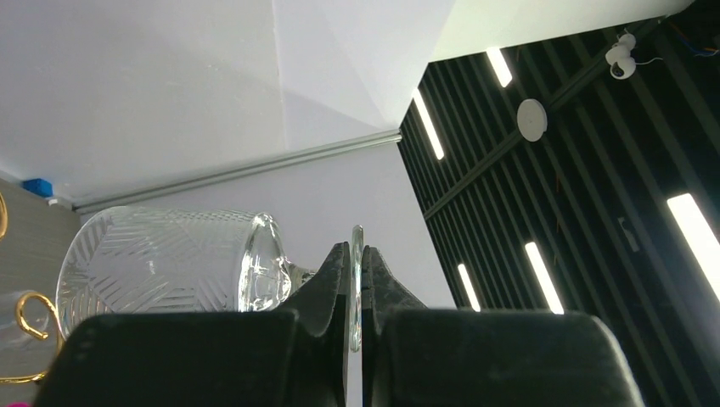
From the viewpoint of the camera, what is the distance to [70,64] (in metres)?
0.562

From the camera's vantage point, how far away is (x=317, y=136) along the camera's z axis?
106.0cm

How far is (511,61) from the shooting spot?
2136 mm

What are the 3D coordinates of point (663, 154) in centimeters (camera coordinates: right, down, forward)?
(124.9, -20.4, 149.4)

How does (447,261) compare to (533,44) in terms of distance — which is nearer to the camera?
(533,44)

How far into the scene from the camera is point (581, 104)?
5.700ft

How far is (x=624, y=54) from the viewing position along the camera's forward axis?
1.344 metres

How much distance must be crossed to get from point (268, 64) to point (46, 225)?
0.625 metres

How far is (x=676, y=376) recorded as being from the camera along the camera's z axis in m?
1.638

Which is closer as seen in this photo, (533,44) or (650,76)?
(650,76)

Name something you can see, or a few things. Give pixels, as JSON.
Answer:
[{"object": "wine glass", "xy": [162, 259]}]

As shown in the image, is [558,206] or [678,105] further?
[558,206]

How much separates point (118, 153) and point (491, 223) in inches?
97.91

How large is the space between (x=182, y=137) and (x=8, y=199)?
34.7cm

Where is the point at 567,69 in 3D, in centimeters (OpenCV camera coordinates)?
(101.0, -65.9, 177.1)

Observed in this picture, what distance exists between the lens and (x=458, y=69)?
2702 millimetres

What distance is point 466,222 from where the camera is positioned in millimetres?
3101

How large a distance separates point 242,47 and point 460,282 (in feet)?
10.548
